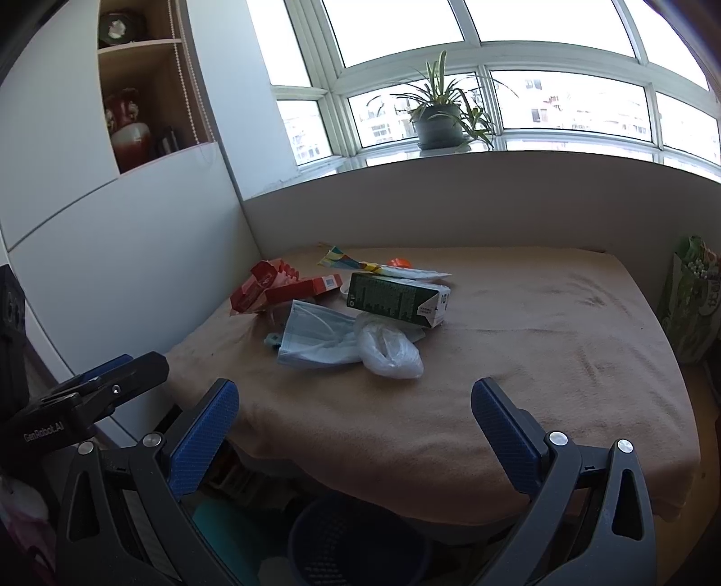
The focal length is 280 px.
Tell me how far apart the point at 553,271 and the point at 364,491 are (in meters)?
0.399

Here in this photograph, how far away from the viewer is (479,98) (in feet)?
2.832

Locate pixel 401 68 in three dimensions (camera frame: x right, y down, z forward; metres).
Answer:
(0.204, -1.007, 0.888)

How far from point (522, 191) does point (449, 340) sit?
13.13 inches

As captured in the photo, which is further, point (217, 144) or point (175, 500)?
point (217, 144)

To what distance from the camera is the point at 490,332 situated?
291 millimetres

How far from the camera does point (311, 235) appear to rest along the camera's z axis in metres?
0.683

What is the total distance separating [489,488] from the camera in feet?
0.534

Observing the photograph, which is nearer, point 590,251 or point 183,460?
point 183,460

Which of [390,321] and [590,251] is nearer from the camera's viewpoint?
[390,321]

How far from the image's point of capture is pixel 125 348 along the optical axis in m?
0.437

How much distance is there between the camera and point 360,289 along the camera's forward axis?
0.316 m

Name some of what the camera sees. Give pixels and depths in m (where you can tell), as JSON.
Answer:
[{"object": "dark blue bin", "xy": [356, 541]}, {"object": "green carton", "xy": [397, 300], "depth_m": 0.294}, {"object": "blue face mask", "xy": [316, 338], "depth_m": 0.330}, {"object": "colourful wrapper", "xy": [343, 260], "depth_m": 0.308}, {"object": "potted plant", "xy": [440, 122], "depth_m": 0.579}, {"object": "green bag", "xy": [690, 302]}]

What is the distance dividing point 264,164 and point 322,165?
1.140ft

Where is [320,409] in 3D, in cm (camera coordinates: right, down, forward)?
(-3.5, 11.3, 26.7)

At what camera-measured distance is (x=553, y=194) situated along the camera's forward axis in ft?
1.265

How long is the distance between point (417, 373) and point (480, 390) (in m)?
0.162

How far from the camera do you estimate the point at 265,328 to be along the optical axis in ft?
1.409
